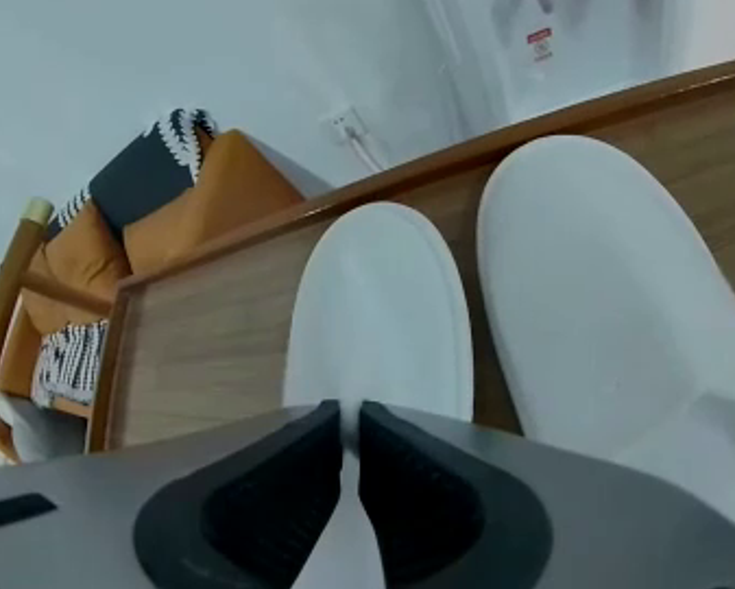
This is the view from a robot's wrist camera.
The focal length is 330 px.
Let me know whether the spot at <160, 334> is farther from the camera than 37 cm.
nope
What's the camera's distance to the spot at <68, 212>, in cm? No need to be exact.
88 cm
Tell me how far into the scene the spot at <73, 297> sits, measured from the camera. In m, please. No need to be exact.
0.28 m
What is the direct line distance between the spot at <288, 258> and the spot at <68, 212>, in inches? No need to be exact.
48 in
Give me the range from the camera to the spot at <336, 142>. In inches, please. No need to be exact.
30 in
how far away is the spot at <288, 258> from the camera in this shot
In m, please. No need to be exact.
0.22 m
